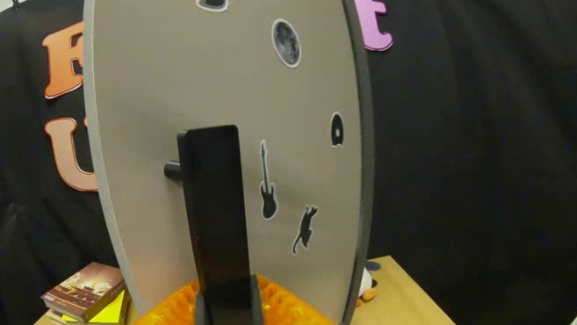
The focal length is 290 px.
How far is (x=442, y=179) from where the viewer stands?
86.0 cm

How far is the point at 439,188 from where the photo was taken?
0.86m

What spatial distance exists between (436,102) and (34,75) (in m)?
1.32

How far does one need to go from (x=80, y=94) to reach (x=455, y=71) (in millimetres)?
1195

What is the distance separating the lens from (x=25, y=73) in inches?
24.30

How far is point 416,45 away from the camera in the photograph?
0.81 m

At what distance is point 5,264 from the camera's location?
62.8 centimetres

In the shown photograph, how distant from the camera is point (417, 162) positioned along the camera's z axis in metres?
0.85

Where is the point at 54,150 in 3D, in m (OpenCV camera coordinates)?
(-0.722, -0.043, 0.679)

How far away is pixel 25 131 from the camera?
0.66 meters

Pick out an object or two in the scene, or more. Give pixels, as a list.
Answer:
- cabinet door (191, 97)

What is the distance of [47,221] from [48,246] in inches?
4.65

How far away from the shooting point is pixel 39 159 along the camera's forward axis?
2.237ft

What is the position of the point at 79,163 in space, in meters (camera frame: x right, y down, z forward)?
(-0.614, 0.005, 0.692)

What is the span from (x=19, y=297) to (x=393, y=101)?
161.5 centimetres
